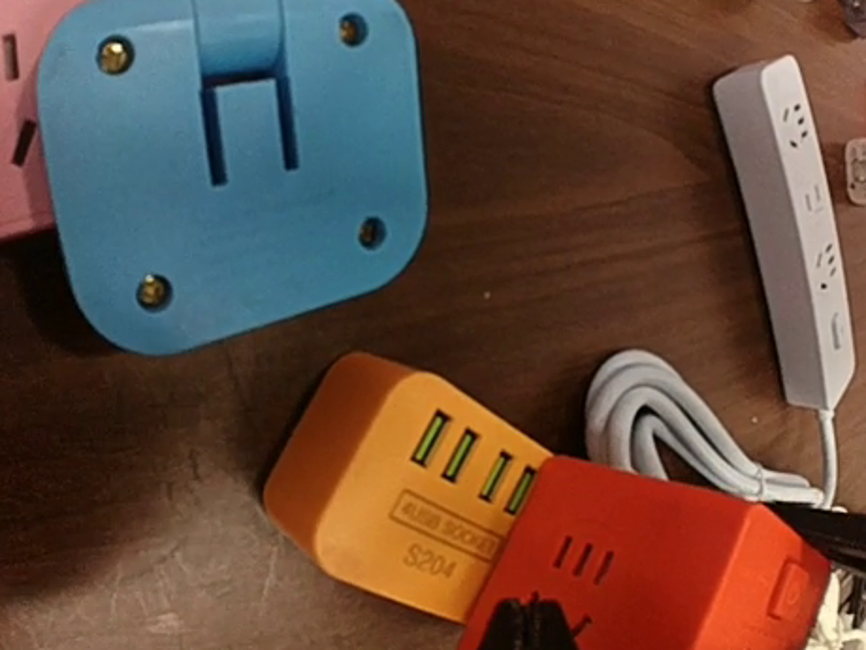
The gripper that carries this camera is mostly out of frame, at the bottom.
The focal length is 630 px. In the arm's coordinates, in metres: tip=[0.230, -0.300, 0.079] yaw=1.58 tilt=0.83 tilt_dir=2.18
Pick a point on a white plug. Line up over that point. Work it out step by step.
White plug: at (761, 98)
Spot straight below the gripper: (388, 544)
Error right in the picture ~ 0.169 m
Error up in the picture ~ 0.134 m
Picture right, in the arm's axes = (cos(yaw), sin(yaw)) = (cos(1.58), sin(1.58)) = (-0.009, 1.000)
Picture up, in the arm's axes = (-sin(yaw), cos(yaw)) = (-1.000, -0.009)
Move = error right * picture right + error up * picture up = 0.169 * (-0.009, 1.000) + 0.134 * (-1.000, -0.009) = (-0.136, 0.168) m
Target = tip + move = (0.230, -0.300) + (-0.136, 0.168) = (0.094, -0.132) m
Length of the move = sqrt((-0.136)**2 + 0.168**2) = 0.216 m
Lined up before the move (within 0.02 m)? 0.216 >= 0.02, so no
